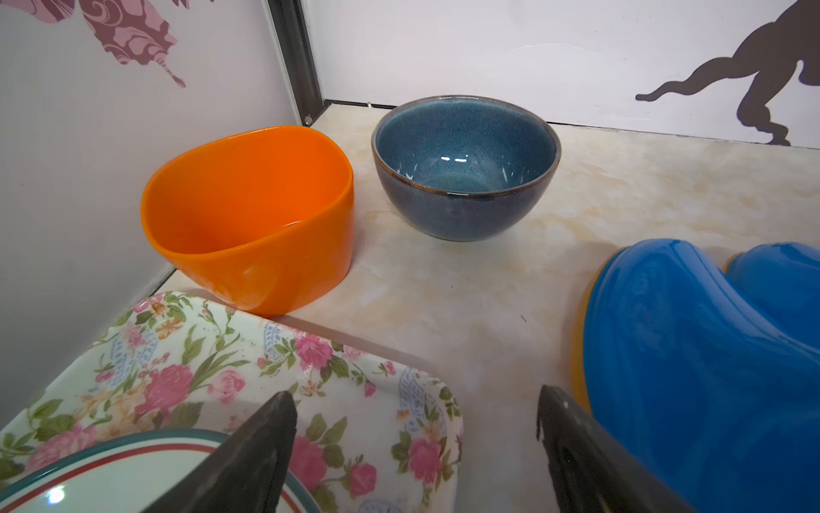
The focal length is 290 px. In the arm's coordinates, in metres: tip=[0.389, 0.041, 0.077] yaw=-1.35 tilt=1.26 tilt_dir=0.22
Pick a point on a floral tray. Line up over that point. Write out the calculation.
Floral tray: pixel (189, 362)
Where the gripper would land: (413, 455)
Offset right in the picture ~ -0.133 m
Offset up in the picture ~ 0.044 m
Picture right, in the arm's axes = (cos(yaw), sin(yaw)) = (cos(-1.35), sin(-1.35)) = (0.219, -0.976)
Picture up, in the arm's axes = (-sin(yaw), cos(yaw)) = (0.976, 0.219)
Move = offset right * picture right + offset up * picture up = -0.133 * (0.219, -0.976) + 0.044 * (0.976, 0.219) = (0.014, 0.139) m
Target = tip + move = (0.389, 0.041) + (0.014, 0.139) = (0.403, 0.180) m
Length of the move = sqrt(0.014**2 + 0.139**2) = 0.140 m
Lined up before moving (within 0.02 m)? 0.140 >= 0.02, so no
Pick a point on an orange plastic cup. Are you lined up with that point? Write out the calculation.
Orange plastic cup: pixel (246, 209)
Where the gripper would land: (413, 455)
Offset right in the picture ~ -0.129 m
Offset up in the picture ~ 0.147 m
Picture right, in the arm's axes = (cos(yaw), sin(yaw)) = (cos(-1.35), sin(-1.35)) = (0.219, -0.976)
Picture up, in the arm's axes = (-sin(yaw), cos(yaw)) = (0.976, 0.219)
Move = offset right * picture right + offset up * picture up = -0.129 * (0.219, -0.976) + 0.147 * (0.976, 0.219) = (0.115, 0.158) m
Target = tip + move = (0.389, 0.041) + (0.115, 0.158) = (0.504, 0.199) m
Length of the move = sqrt(0.115**2 + 0.158**2) = 0.195 m
Lined up (within 0.02 m)? 0.195 >= 0.02, so no
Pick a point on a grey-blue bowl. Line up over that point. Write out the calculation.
Grey-blue bowl: pixel (465, 154)
Where the gripper would land: (413, 455)
Offset right in the picture ~ 0.051 m
Offset up in the picture ~ 0.220 m
Picture right, in the arm's axes = (cos(yaw), sin(yaw)) = (cos(-1.35), sin(-1.35)) = (0.219, -0.976)
Picture up, in the arm's axes = (-sin(yaw), cos(yaw)) = (0.976, 0.219)
Move = offset right * picture right + offset up * picture up = 0.051 * (0.219, -0.976) + 0.220 * (0.976, 0.219) = (0.226, -0.002) m
Target = tip + move = (0.389, 0.041) + (0.226, -0.002) = (0.615, 0.039) m
Length of the move = sqrt(0.226**2 + (-0.002)**2) = 0.226 m
Lined up before moving (within 0.02 m)? 0.226 >= 0.02, so no
